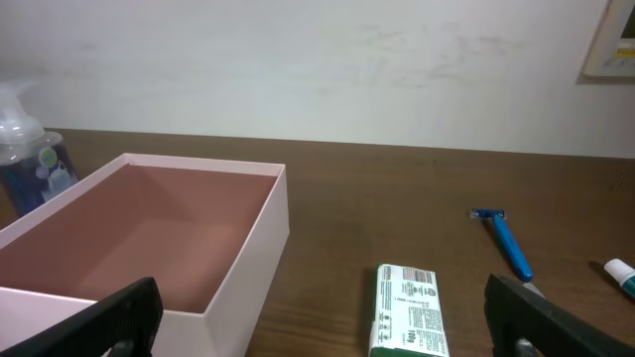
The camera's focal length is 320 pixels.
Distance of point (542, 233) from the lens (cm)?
38.8
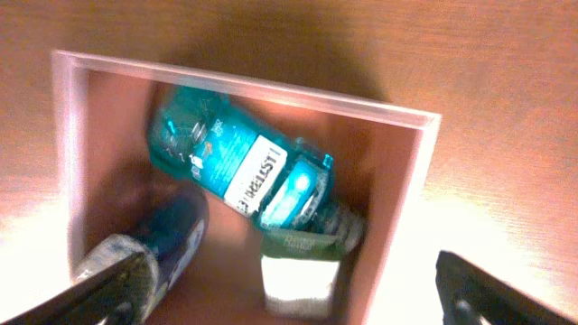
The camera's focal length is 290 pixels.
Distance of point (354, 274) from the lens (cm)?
23.0
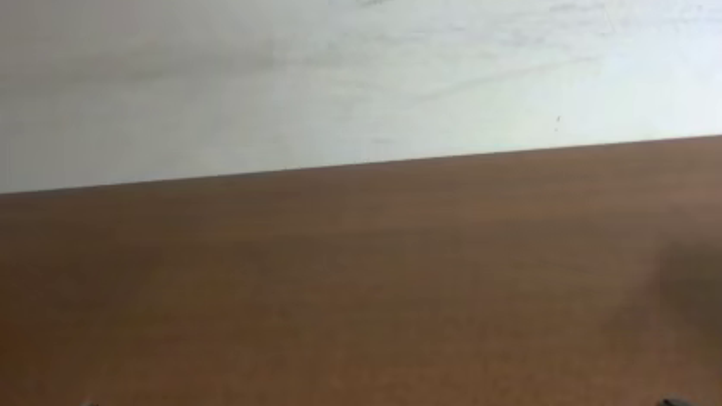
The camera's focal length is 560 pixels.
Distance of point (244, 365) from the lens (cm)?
36.3
